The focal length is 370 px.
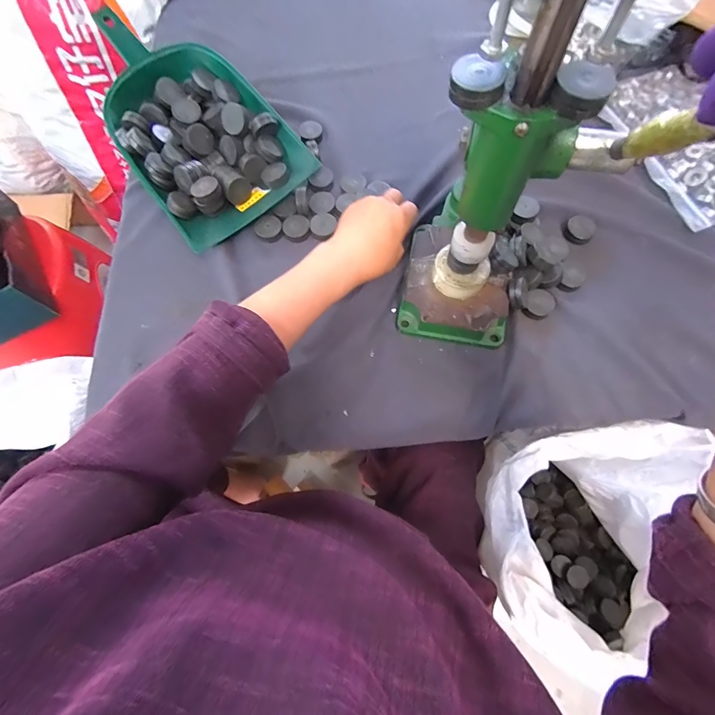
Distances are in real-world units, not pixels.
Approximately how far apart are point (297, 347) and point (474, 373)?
195 millimetres

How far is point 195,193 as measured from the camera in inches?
17.39

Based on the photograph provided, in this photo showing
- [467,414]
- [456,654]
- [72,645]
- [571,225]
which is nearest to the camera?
[72,645]

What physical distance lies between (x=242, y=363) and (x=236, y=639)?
18.6 cm

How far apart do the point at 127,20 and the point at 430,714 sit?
93.0cm

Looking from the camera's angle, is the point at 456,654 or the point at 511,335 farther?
the point at 511,335

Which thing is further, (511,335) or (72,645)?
(511,335)

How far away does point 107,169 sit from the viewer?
0.78 m

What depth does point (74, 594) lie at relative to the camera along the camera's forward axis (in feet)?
0.61

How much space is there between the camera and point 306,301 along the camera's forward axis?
0.34 m

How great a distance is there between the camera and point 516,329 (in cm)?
40.9

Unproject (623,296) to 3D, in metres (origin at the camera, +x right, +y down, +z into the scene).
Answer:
(0.287, -0.066, 0.404)

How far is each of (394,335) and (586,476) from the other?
16.97 inches

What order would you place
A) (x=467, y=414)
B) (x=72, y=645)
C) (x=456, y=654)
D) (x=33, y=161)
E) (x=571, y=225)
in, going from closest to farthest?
(x=72, y=645) → (x=456, y=654) → (x=467, y=414) → (x=571, y=225) → (x=33, y=161)

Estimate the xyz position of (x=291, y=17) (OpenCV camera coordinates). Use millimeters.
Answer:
(-114, -588, 645)

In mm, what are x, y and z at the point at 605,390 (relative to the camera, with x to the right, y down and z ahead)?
(249, 34, 375)

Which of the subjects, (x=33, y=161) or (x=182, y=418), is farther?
(x=33, y=161)

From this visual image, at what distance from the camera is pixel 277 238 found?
467 mm

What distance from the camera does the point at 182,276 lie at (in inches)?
19.75

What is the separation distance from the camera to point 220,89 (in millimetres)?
462

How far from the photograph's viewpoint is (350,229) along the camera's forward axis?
374 millimetres

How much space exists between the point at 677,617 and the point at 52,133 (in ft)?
3.53

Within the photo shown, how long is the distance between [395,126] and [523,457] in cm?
49.3
